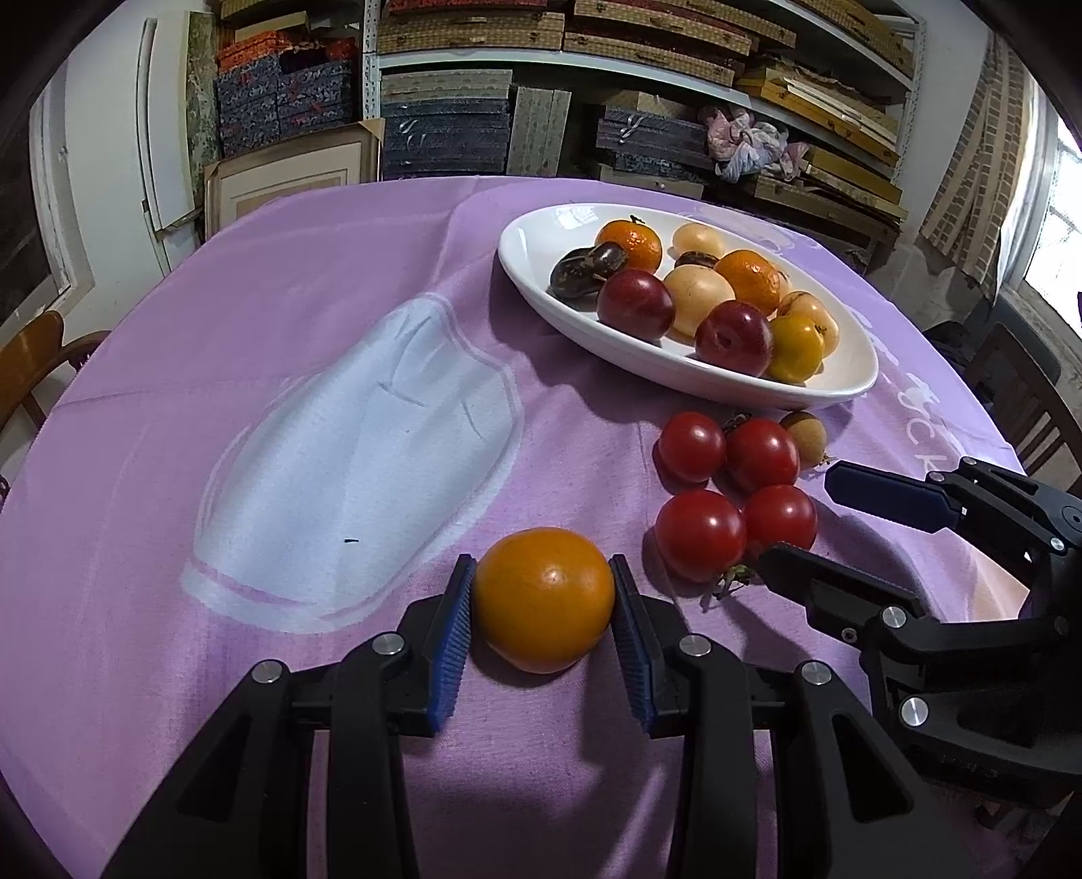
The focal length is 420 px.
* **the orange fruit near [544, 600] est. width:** 37 mm
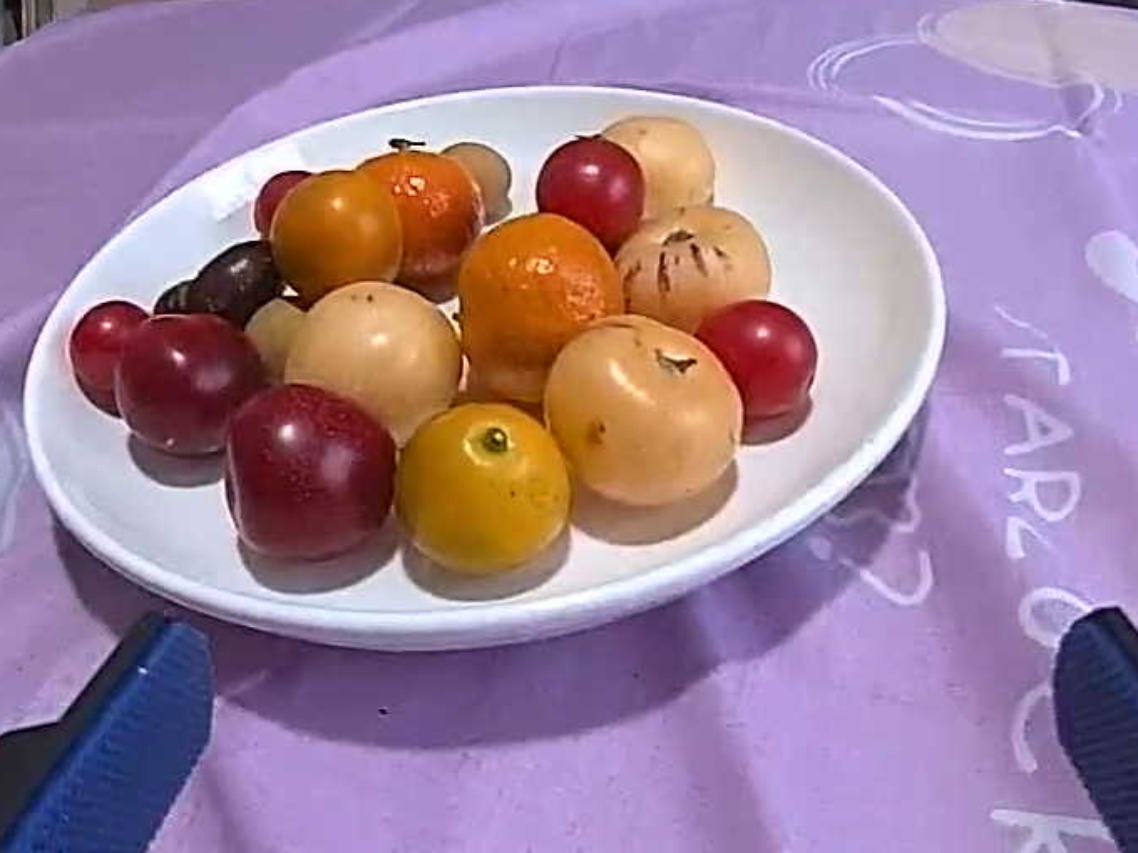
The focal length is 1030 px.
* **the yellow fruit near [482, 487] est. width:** 38 mm
